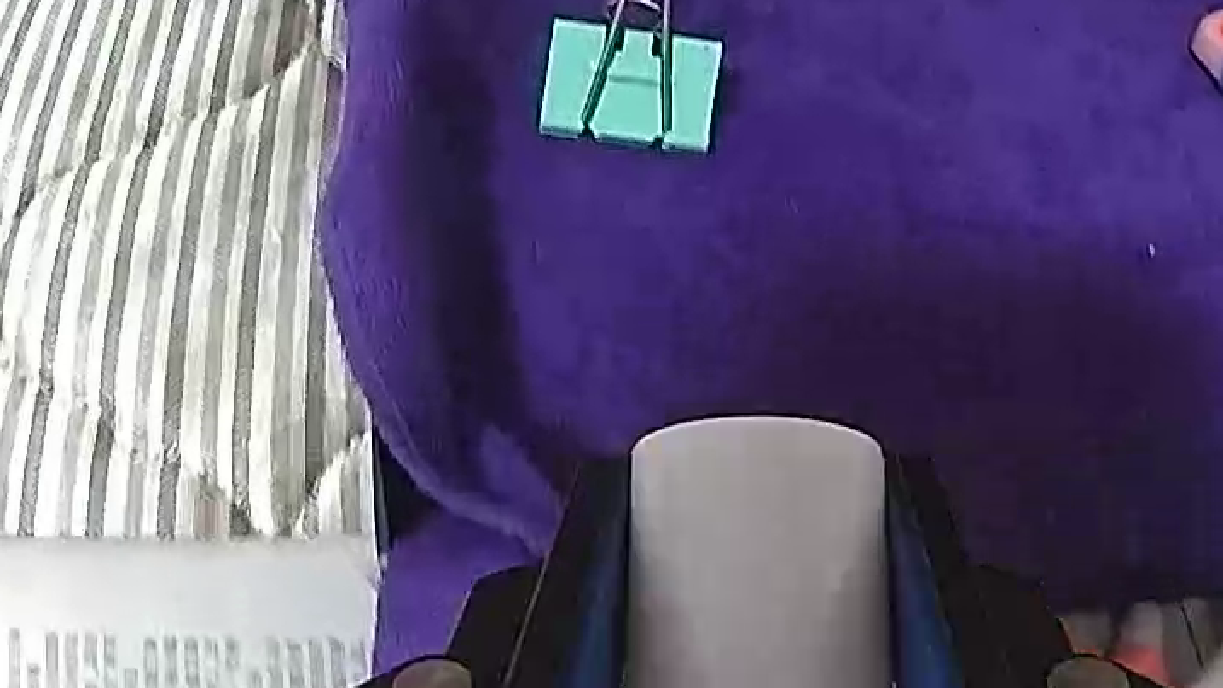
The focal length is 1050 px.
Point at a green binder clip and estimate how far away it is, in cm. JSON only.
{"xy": [614, 86], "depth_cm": 24.6}
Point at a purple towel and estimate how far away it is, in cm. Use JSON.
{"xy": [974, 224], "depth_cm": 26.1}
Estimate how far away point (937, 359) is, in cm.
23.5
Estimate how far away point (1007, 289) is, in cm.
25.2
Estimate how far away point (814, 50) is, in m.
0.287
